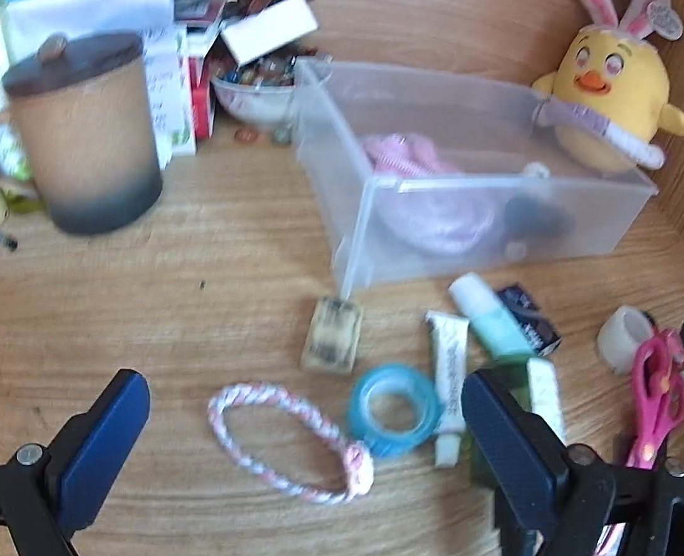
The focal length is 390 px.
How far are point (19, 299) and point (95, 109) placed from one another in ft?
0.399

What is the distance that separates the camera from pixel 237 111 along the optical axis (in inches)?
11.39

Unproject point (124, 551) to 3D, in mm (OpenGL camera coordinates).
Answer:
(-82, -110, -106)

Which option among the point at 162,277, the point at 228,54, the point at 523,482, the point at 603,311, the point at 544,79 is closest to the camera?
the point at 523,482

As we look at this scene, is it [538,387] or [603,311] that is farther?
[603,311]

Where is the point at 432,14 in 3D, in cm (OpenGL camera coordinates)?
(10.3, 27.7, -33.1)

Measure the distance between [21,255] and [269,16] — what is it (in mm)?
254

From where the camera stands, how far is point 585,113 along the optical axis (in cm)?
31.0

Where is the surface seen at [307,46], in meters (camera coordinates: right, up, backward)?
(-0.030, 0.232, -0.335)

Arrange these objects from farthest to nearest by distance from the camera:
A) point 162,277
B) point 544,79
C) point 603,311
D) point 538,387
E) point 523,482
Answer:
point 544,79
point 603,311
point 162,277
point 538,387
point 523,482

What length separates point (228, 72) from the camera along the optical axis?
0.872 feet

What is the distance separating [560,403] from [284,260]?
17.9 centimetres

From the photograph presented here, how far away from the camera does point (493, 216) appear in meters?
0.193

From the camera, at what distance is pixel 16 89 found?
123 mm

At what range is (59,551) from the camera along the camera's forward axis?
1.41 inches

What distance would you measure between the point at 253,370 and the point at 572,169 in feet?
1.084

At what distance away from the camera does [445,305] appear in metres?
0.216

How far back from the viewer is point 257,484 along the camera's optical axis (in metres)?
0.138

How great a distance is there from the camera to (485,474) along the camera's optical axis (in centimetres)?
13.3

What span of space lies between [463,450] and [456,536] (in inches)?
1.62

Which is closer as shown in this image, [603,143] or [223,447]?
[223,447]

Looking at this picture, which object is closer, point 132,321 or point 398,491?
point 398,491

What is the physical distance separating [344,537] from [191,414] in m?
0.084
